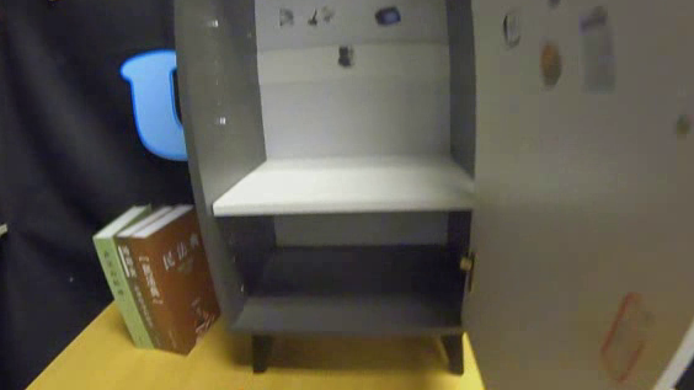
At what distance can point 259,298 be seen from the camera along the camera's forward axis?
417mm

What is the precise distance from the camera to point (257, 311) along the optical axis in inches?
15.47

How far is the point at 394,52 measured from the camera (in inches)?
18.07

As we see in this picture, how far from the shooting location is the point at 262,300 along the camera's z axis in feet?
1.350

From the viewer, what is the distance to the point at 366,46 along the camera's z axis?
0.459 meters

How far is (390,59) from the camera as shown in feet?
1.517

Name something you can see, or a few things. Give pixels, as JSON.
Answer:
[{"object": "grey cabinet", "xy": [342, 187]}]
